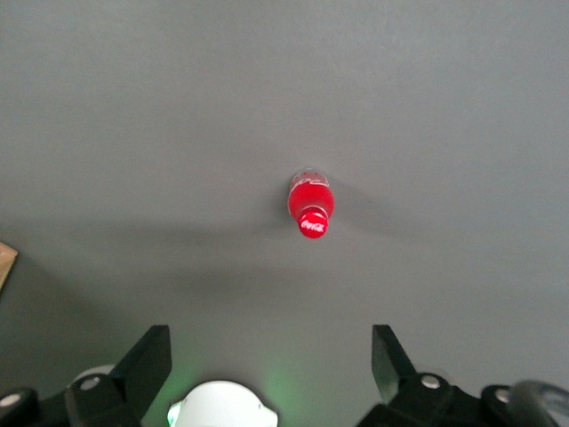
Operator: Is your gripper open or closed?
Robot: It is open.
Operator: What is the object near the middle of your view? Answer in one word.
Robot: Bottle
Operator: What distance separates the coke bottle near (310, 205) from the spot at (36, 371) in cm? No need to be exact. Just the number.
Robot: 58
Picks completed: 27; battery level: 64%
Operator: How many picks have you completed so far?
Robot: I have completed 27 picks so far.
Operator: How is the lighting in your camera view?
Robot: The lighting is dim and fairly even, with soft shadows on the grey surface.
